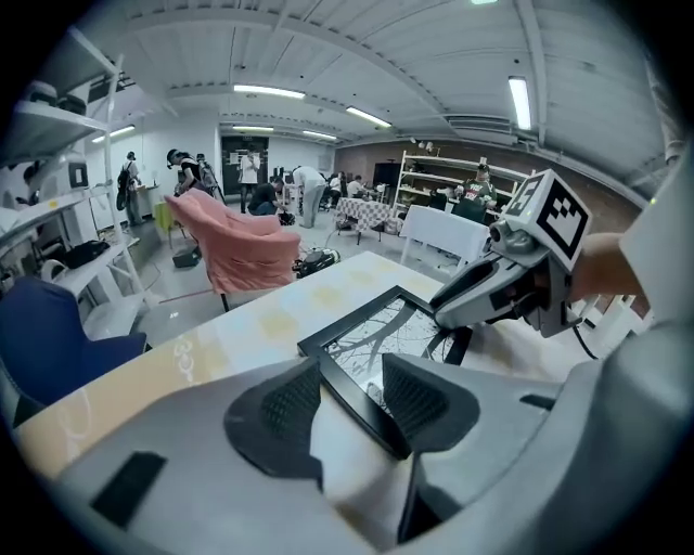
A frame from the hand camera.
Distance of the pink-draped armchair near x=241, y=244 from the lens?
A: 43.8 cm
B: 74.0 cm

B

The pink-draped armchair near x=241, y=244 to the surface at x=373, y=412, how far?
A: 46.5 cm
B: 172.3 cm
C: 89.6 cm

C

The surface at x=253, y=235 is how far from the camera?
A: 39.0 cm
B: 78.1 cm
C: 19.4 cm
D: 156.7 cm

B

